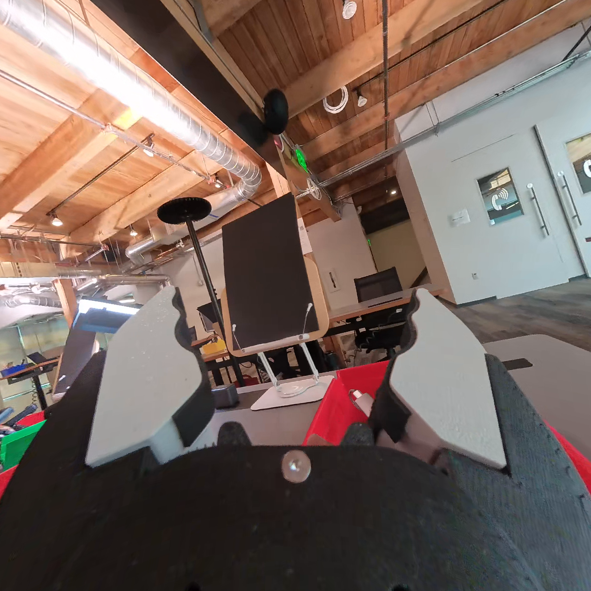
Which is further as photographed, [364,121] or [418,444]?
[364,121]

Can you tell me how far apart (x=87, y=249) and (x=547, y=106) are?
7949 mm

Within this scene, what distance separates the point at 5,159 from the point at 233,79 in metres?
2.738

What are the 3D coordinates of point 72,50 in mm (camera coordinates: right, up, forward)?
(-1246, 1366, 1385)

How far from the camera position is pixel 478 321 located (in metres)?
3.219

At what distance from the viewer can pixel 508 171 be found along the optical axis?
12.613 feet

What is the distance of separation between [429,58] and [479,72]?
0.772 m

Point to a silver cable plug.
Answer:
(359, 400)

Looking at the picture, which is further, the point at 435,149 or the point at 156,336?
the point at 435,149

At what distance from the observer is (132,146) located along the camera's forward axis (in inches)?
123.21

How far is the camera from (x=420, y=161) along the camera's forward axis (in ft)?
13.881

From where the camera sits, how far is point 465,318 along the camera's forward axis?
3.503m

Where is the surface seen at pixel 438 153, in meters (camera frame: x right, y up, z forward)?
(2.380, 2.360, 4.127)

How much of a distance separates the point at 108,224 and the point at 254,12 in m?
3.725

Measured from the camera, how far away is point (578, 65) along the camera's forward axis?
3452 millimetres

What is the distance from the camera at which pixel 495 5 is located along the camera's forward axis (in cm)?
277.4

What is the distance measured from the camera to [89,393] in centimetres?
6.8

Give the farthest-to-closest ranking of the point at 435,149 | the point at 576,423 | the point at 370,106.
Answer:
the point at 435,149 → the point at 370,106 → the point at 576,423
